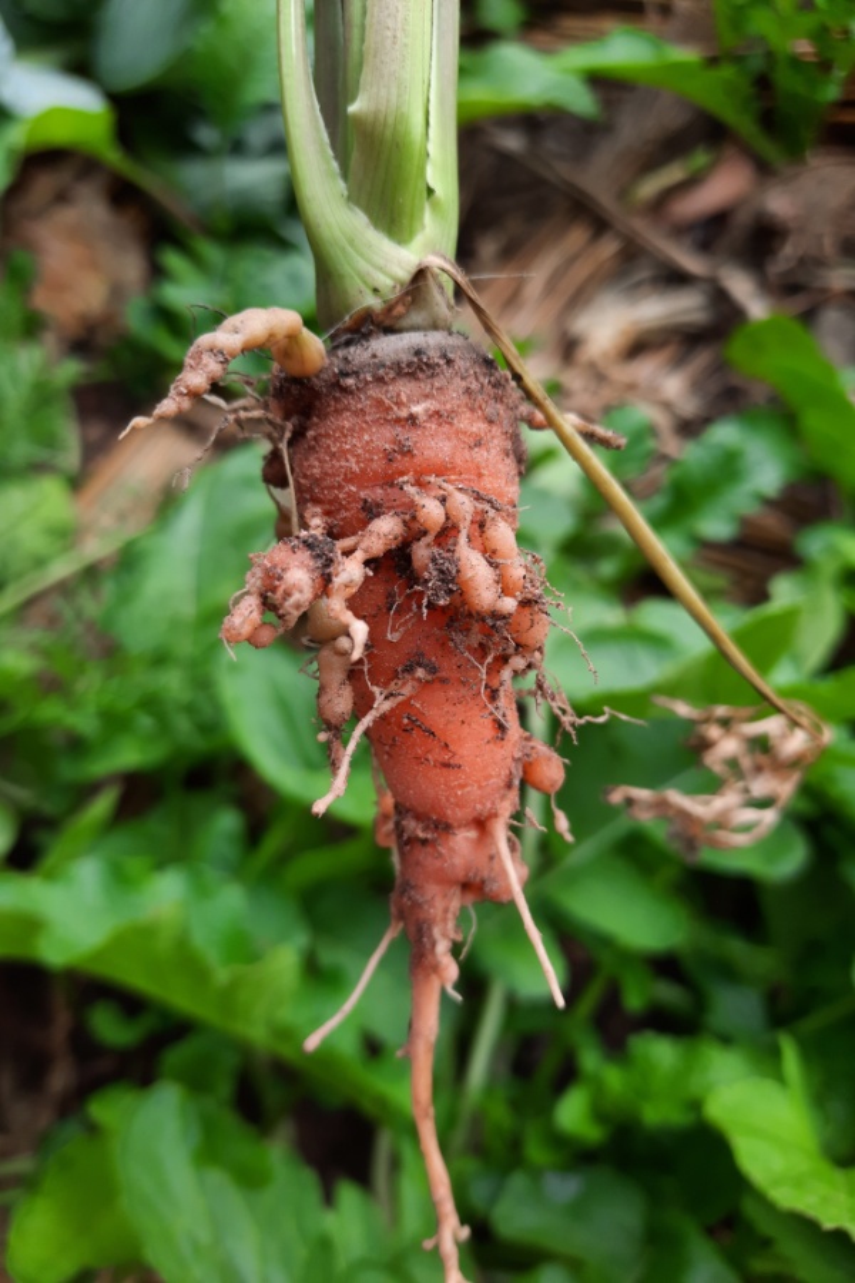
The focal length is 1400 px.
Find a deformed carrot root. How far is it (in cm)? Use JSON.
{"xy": [234, 345], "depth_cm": 22.4}
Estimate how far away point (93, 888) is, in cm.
33.3
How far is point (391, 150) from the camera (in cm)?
23.2
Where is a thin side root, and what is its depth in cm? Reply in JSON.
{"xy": [526, 913], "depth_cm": 25.0}
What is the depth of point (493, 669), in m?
0.256
